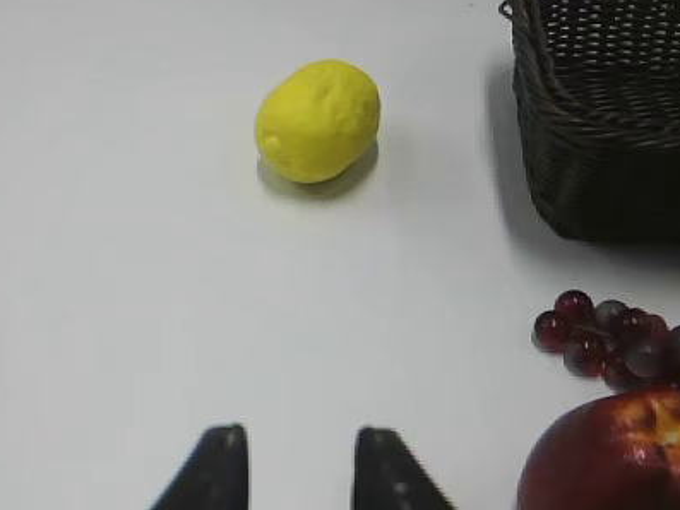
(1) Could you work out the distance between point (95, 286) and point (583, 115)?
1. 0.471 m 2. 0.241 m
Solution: 2
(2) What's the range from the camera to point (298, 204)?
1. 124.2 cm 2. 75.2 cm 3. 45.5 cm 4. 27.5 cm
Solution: 3
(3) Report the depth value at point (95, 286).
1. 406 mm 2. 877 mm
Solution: 1
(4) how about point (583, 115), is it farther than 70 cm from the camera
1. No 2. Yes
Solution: 1
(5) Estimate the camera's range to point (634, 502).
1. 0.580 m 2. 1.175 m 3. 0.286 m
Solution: 3
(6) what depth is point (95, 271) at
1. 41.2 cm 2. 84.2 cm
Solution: 1
